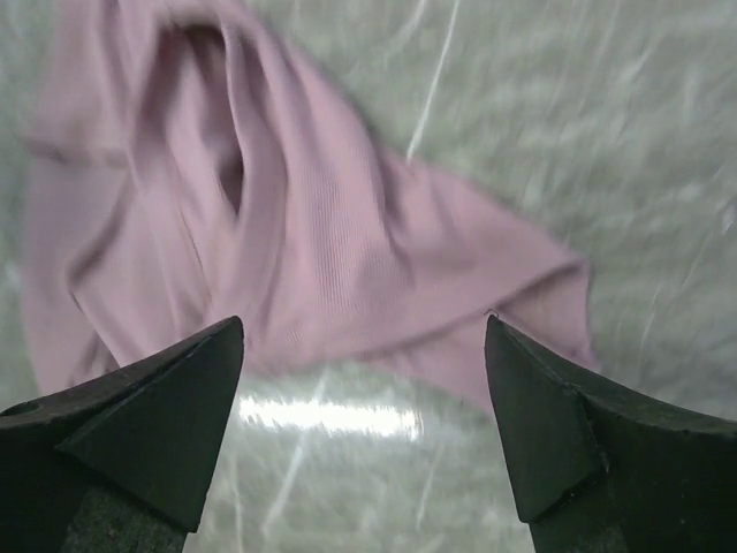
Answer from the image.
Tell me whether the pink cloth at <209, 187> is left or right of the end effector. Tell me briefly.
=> Should be left.
